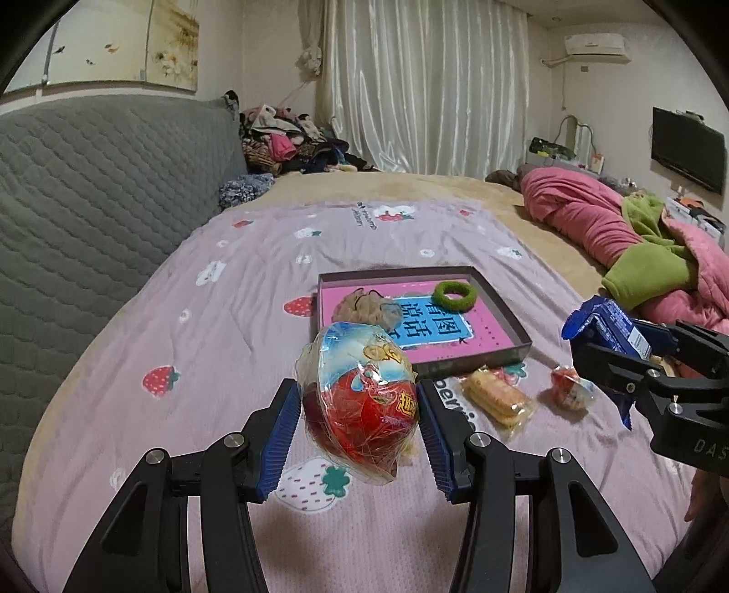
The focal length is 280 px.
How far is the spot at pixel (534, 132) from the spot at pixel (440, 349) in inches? 132.8
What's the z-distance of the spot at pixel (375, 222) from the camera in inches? 30.0
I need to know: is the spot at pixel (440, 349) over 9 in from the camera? Yes.
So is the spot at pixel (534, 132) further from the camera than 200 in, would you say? No.
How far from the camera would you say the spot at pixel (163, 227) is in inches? 26.7
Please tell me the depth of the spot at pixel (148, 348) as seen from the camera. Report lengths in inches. 14.0
